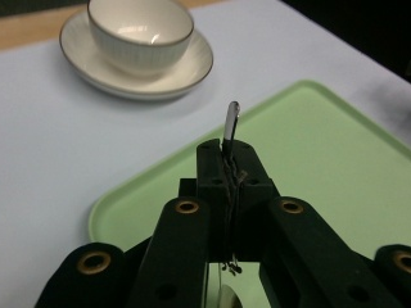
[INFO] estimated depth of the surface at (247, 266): 23.3 cm
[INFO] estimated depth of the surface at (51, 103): 28.6 cm
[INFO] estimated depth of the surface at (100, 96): 30.9 cm
